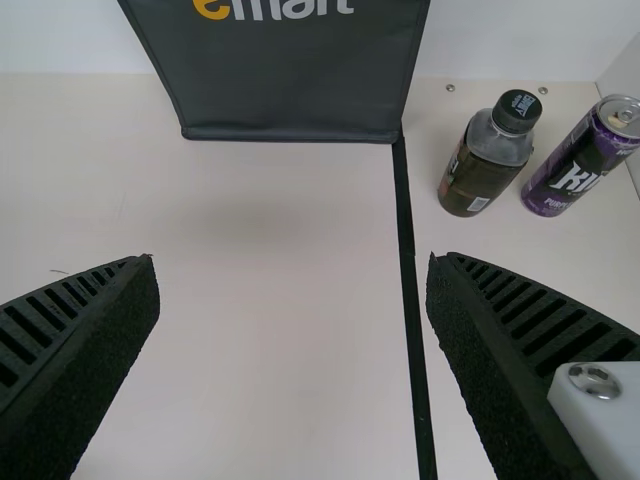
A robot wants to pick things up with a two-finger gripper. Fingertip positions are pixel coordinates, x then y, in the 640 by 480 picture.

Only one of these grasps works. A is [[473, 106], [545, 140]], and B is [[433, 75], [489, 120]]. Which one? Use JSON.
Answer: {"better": "A", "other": "finger_hits_object"}

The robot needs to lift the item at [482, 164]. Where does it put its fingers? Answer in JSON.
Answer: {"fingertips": [[468, 108], [533, 155]]}

